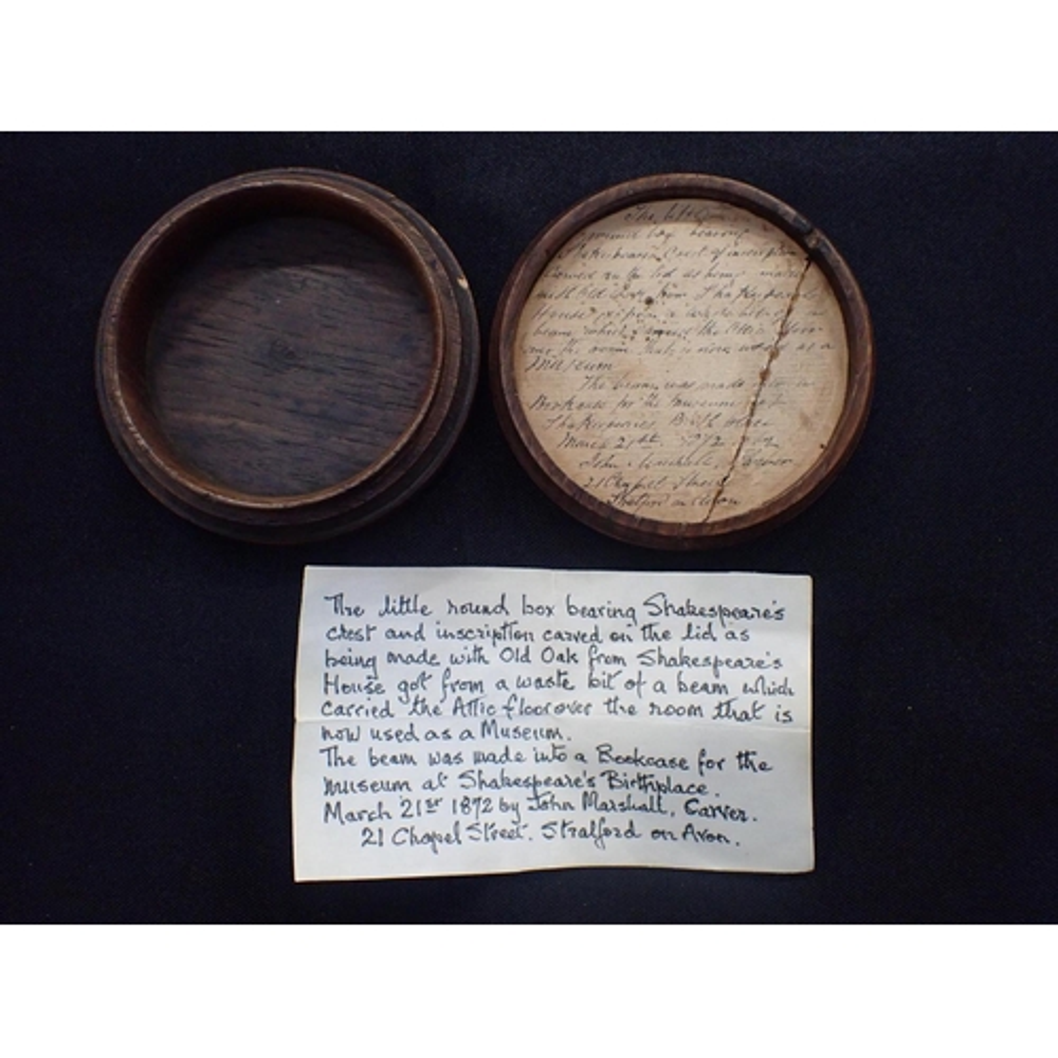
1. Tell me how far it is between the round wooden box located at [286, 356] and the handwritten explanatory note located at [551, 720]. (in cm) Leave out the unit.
11
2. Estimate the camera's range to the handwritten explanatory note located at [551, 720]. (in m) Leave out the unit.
0.36
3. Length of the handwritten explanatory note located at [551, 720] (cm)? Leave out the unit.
13
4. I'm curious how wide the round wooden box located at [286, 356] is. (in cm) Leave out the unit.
9
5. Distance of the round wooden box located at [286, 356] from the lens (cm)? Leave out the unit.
35
